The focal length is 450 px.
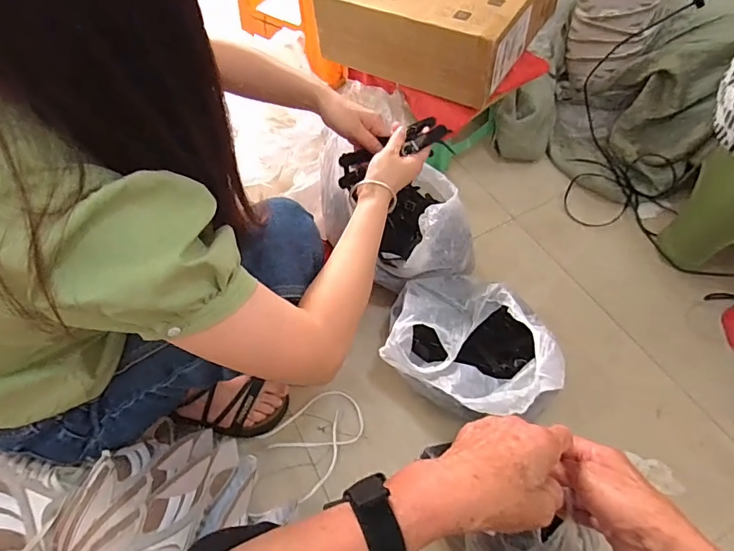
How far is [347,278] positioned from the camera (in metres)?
0.504

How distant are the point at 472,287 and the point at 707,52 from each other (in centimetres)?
75.2

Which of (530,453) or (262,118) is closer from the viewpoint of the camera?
(530,453)

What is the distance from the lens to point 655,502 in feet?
1.073

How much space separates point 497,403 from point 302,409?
0.346 metres

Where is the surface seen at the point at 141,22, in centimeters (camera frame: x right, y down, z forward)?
(-15.7, -17.6, 30.0)

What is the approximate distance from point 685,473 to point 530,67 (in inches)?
30.81

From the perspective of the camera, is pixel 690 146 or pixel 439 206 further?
pixel 690 146

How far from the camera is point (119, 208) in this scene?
13.16 inches

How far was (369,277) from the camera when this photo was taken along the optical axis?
20.91 inches

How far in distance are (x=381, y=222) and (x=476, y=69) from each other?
42.7 centimetres

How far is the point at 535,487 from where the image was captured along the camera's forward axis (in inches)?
12.49

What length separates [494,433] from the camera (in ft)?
1.126

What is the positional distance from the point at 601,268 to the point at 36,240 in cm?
97.3

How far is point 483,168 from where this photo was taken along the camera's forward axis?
1099 millimetres

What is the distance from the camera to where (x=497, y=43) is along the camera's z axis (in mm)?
762

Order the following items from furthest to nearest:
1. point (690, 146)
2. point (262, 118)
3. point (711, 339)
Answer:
point (262, 118) → point (690, 146) → point (711, 339)

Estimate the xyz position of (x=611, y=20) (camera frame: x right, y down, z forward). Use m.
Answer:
(0.568, -0.595, 1.059)

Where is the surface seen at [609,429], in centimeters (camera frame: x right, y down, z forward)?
(41.0, 25.9, 80.7)

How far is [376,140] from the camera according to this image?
0.631m

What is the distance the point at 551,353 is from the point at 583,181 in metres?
0.592

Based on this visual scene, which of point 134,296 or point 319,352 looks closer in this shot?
point 134,296

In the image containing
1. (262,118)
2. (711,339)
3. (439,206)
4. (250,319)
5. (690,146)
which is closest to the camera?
(250,319)
